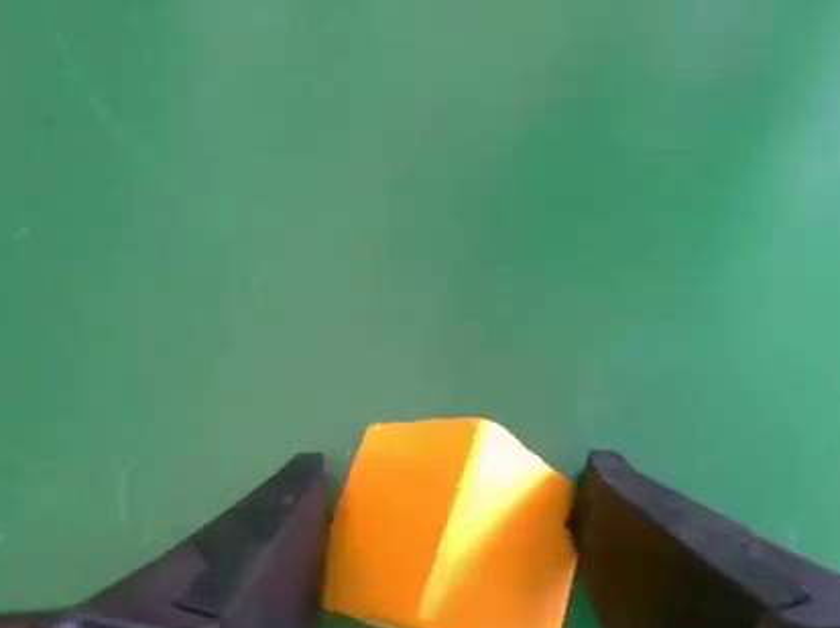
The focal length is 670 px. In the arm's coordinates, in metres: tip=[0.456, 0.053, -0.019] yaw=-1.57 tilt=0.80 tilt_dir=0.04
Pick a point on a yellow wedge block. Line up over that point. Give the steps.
Yellow wedge block: pixel (454, 547)
Where the gripper would land: (459, 481)
Gap right in the picture ≈ -0.002 m
Gap up in the picture ≈ -0.013 m
Picture right, in the arm's axes = (cos(yaw), sin(yaw)) = (cos(-1.57), sin(-1.57)) = (0.001, -1.000)
Picture up, in the arm's axes = (-sin(yaw), cos(yaw)) = (1.000, 0.001)
Move = gap right * picture right + gap up * picture up = -0.002 * (0.001, -1.000) + (-0.013) * (1.000, 0.001) = (-0.013, 0.002) m
Target = tip + move = (0.456, 0.053) + (-0.013, 0.002) = (0.443, 0.055) m
Distance to move = sqrt((-0.013)^2 + 0.002^2) = 0.013 m
Lined up before moving (within 0.02 m)? 0.013 < 0.02, so yes
